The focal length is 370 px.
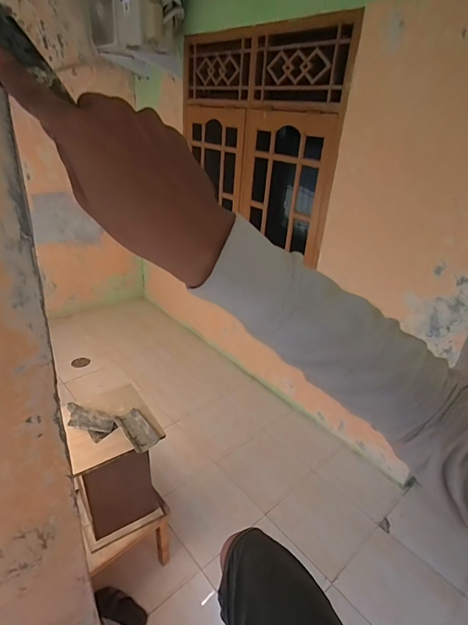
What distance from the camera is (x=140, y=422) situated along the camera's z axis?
126.8 centimetres

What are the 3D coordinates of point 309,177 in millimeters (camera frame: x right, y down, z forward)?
(422, -753, 2068)

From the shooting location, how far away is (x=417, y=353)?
28.2cm

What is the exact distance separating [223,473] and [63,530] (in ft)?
5.30

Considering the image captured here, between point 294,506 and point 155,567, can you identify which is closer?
point 155,567

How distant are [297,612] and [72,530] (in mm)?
376

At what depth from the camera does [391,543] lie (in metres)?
1.60

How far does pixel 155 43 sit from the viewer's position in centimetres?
232.2

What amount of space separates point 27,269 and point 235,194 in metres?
2.39

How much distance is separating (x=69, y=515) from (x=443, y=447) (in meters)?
0.43

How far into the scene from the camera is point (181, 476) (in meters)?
2.14

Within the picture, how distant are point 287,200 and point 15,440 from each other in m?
2.12

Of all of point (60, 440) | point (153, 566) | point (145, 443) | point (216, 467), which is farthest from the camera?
point (216, 467)

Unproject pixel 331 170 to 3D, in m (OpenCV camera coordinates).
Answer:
(0.499, -0.729, 1.910)

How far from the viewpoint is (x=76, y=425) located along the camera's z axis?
4.026 ft

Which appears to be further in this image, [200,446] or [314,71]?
[200,446]

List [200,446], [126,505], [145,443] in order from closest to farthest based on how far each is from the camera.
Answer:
[145,443] < [126,505] < [200,446]

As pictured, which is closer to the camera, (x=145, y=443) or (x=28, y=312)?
(x=28, y=312)

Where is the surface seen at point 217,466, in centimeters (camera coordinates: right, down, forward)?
(-8.7, 82.3, 198.6)

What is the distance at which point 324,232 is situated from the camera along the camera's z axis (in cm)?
201.7

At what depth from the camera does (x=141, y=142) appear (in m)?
0.21

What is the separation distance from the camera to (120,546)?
134.7 cm

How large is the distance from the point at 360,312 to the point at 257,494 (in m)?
1.82
